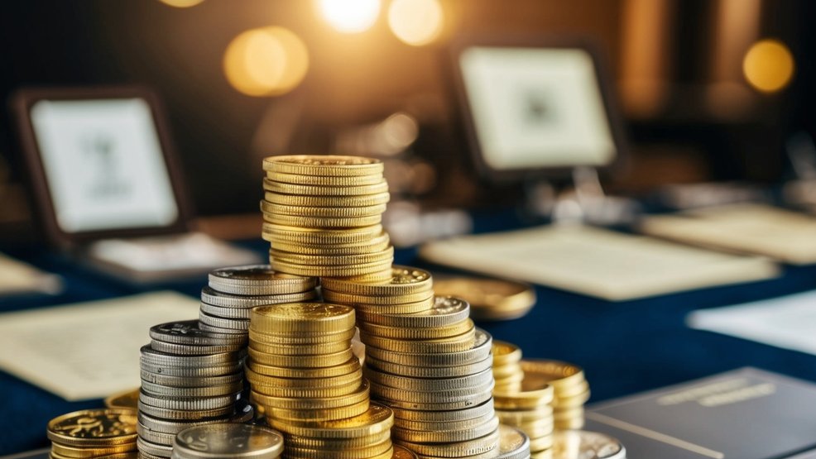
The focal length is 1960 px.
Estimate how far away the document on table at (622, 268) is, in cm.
89.2
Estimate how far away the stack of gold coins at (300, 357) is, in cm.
48.1
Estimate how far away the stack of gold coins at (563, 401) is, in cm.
56.9
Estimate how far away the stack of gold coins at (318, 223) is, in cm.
51.2
